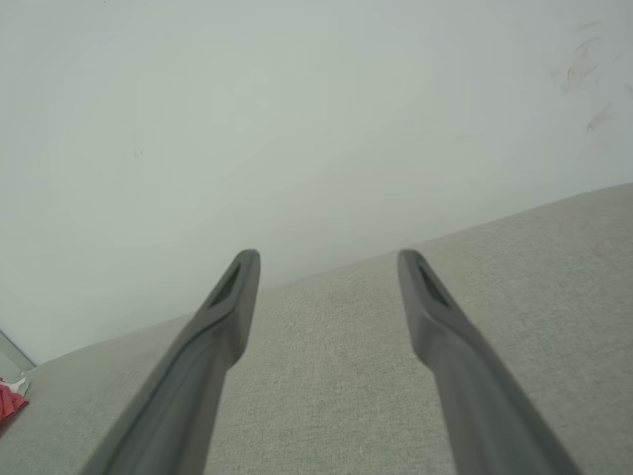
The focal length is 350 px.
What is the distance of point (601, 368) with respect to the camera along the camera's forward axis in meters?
0.217

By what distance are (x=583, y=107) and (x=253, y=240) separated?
23.85 inches

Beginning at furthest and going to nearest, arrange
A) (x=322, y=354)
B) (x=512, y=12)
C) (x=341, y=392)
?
(x=512, y=12) > (x=322, y=354) > (x=341, y=392)

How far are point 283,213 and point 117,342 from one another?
352mm

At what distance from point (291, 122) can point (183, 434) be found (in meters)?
0.574

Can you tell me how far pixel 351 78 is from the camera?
550 mm

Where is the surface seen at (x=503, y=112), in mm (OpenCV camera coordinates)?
(297, -200, 545)

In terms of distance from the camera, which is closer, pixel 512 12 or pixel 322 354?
pixel 322 354

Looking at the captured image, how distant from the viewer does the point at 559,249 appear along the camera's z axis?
0.335 m

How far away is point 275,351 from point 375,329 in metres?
0.109

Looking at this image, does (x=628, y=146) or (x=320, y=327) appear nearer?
(x=320, y=327)

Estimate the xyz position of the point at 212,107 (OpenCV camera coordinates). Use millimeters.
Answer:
(-176, -221, 592)

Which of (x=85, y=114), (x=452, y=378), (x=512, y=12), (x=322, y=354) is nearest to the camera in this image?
(x=452, y=378)

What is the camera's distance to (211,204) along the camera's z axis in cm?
66.7

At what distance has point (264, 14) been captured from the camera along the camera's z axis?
52.7 cm

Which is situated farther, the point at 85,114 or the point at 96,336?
the point at 96,336

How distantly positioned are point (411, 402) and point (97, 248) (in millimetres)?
733

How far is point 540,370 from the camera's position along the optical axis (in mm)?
234

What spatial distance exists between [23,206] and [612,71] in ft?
3.592

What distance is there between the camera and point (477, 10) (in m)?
0.493

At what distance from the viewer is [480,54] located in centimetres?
51.6

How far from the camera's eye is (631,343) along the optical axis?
0.731ft

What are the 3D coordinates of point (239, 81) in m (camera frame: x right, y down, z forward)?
(-0.126, -0.255, 0.570)
